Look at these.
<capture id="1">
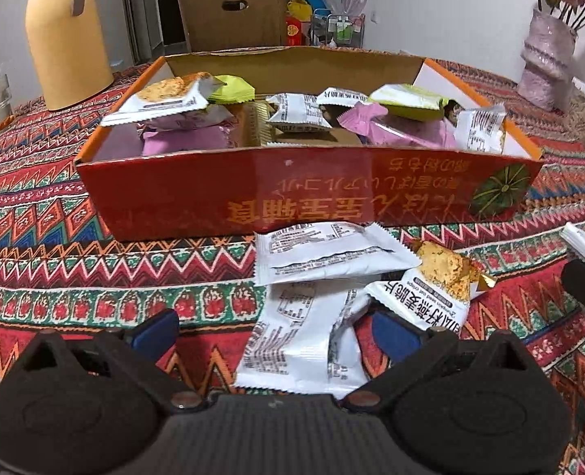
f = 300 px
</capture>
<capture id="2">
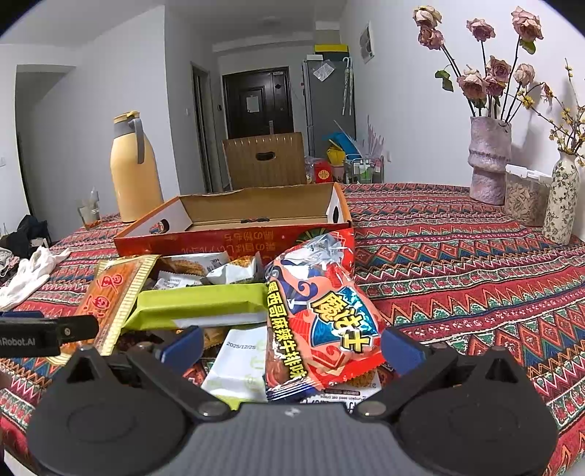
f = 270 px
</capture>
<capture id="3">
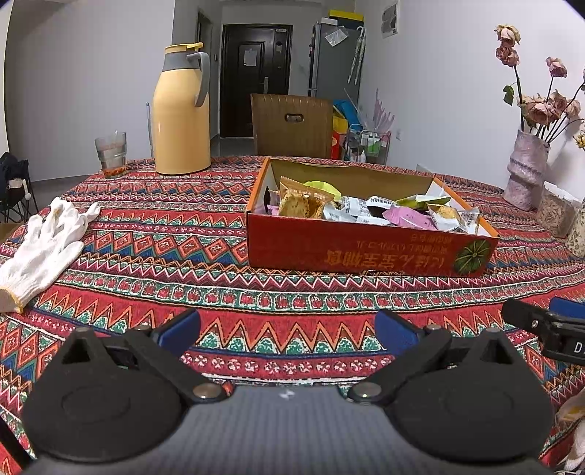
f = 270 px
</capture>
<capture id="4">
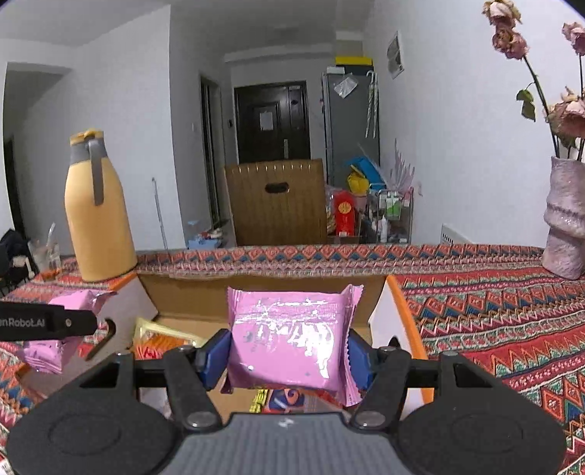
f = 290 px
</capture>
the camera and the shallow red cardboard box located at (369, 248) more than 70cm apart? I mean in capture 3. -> no
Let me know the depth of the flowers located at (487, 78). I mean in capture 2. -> 38.4cm
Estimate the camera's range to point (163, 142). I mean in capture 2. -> 245.8cm
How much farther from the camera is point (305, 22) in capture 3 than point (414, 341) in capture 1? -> 334.4cm
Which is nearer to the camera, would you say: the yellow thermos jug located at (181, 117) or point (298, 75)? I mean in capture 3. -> the yellow thermos jug located at (181, 117)
